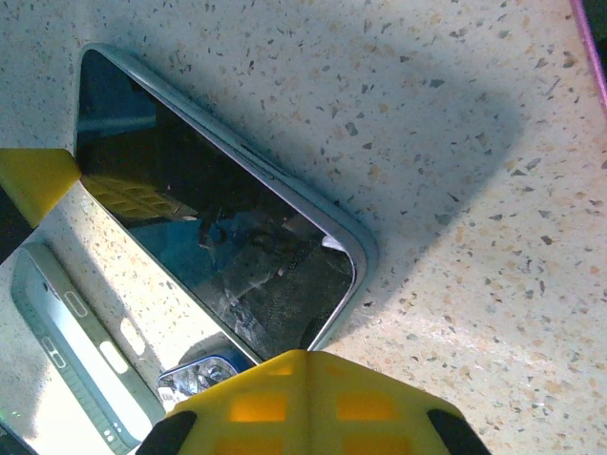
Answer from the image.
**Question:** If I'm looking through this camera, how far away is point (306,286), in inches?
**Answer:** Roughly 5.0 in from the viewpoint.

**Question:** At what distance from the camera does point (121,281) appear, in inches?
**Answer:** Its depth is about 8.3 in.

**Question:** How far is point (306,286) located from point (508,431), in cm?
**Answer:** ~8.0 cm

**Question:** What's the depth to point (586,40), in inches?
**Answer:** It's 3.2 in away.

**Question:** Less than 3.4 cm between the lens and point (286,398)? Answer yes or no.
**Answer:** No

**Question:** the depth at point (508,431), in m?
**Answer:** It's 0.119 m away.

